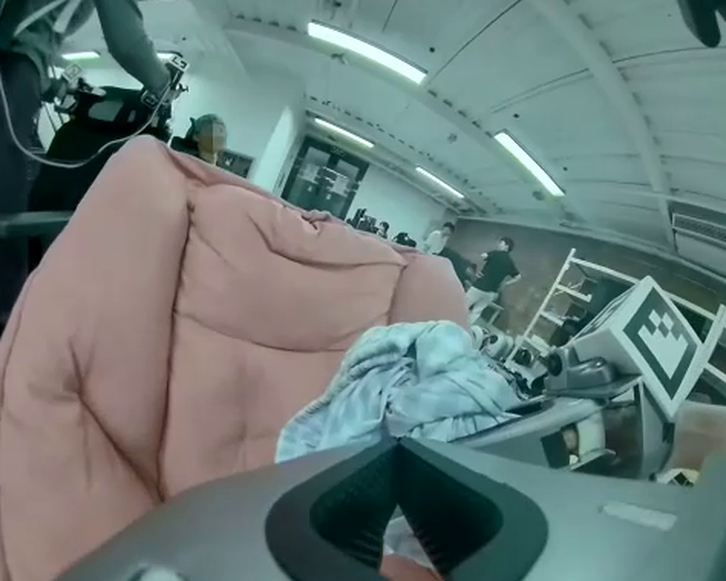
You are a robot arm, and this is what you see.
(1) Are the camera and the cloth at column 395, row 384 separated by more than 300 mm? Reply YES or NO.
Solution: NO.
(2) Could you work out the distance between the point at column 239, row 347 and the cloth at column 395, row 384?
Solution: 272 mm.
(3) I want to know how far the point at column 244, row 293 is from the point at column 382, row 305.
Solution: 239 mm.
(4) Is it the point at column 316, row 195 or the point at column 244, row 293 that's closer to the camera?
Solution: The point at column 244, row 293.
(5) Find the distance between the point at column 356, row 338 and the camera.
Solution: 408 mm.
